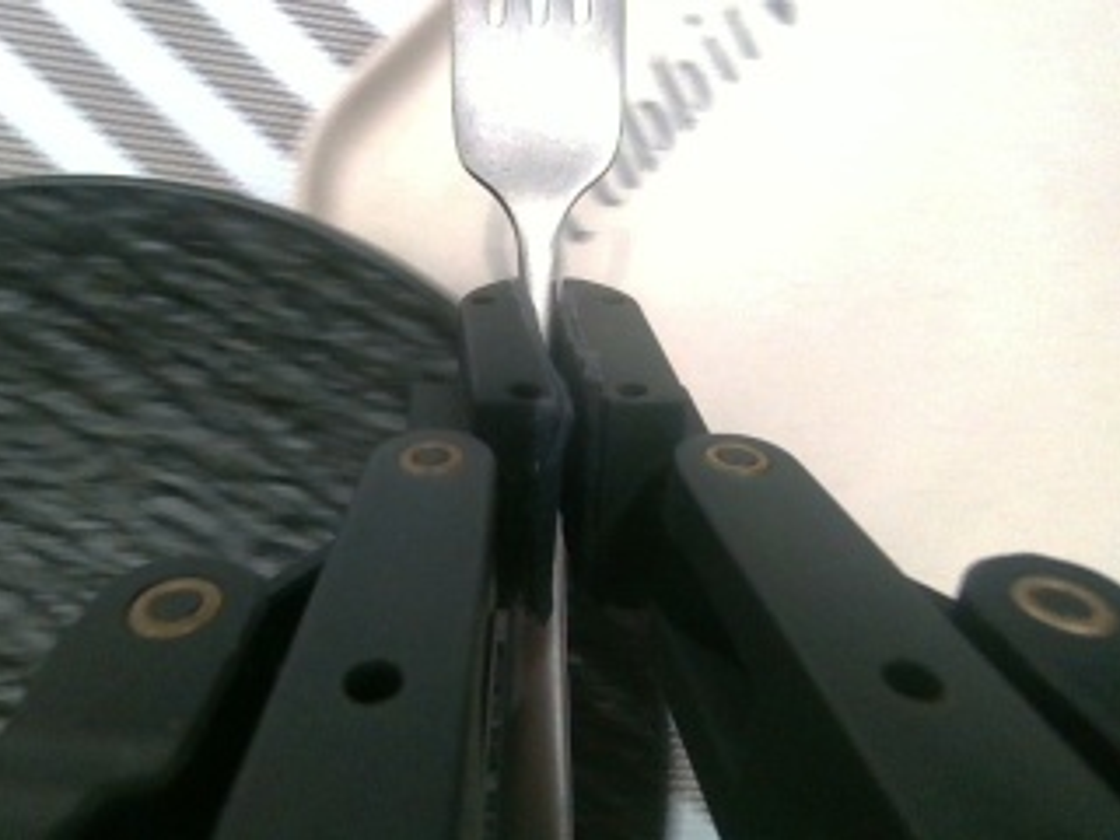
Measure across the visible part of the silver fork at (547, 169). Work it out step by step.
Physical span ≈ 1.9 cm
Endpoints: (467, 169), (603, 169)
Span in pixels = 603 - 467 = 136 px
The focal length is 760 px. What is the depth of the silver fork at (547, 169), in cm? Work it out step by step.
Distance from the camera = focal length × physical span / span in pixels = 760 × 1.9 / 136 = 10.6 cm
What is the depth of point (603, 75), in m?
0.103
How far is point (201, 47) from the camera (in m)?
0.161
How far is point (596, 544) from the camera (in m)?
0.089
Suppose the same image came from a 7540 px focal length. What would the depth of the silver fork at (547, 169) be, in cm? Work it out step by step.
Distance from the camera = focal length × physical span / span in pixels = 7540 × 1.9 / 136 = 105.3 cm
